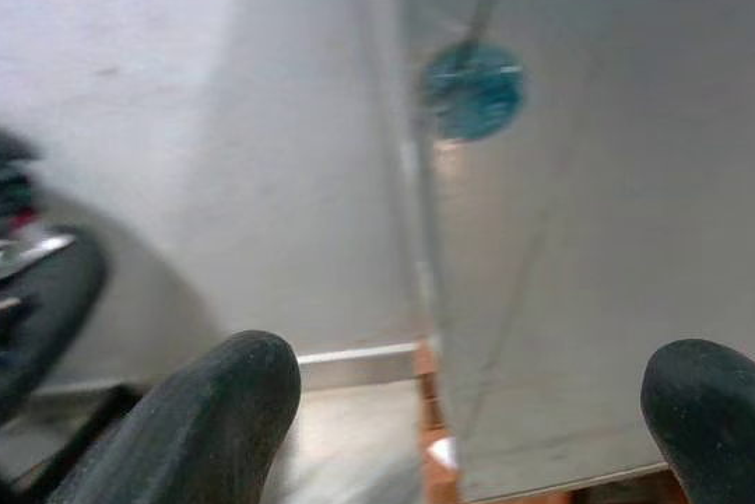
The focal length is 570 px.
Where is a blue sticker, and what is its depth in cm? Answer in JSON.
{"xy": [471, 83], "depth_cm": 39.7}
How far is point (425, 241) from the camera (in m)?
0.492
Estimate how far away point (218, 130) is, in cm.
88.0
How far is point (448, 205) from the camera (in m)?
0.456
